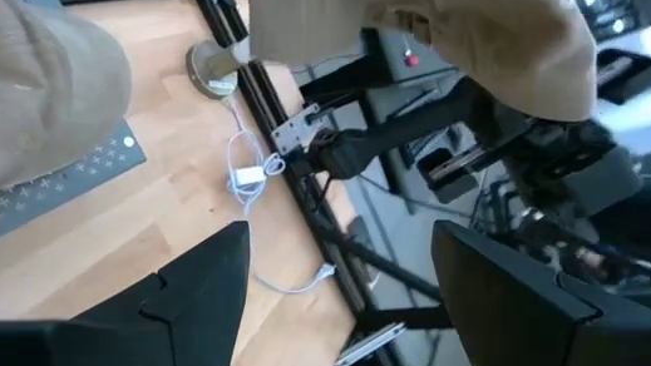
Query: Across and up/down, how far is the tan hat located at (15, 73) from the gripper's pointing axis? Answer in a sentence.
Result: The alignment correction needed for the tan hat located at (15, 73) in the gripper's frame is 183 mm to the left and 24 mm up.
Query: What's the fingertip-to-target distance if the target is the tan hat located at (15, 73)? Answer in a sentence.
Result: The tan hat located at (15, 73) is 237 mm away.
